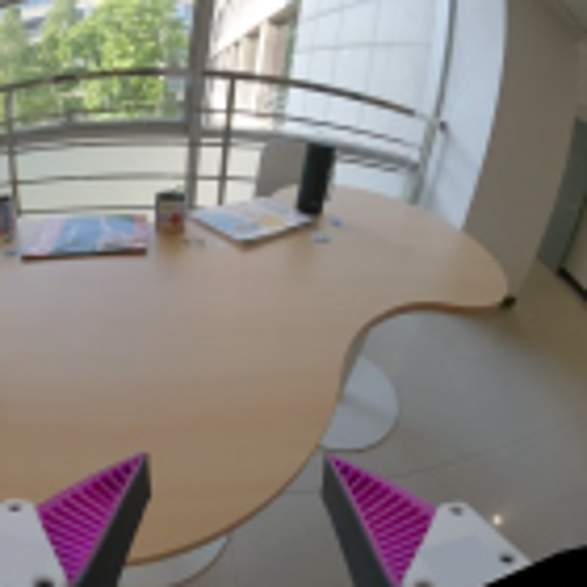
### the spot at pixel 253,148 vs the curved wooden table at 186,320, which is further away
The spot at pixel 253,148.

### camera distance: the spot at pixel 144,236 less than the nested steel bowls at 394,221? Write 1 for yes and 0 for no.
Nested steel bowls not visible.

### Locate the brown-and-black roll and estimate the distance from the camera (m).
No brown-and-black roll visible.

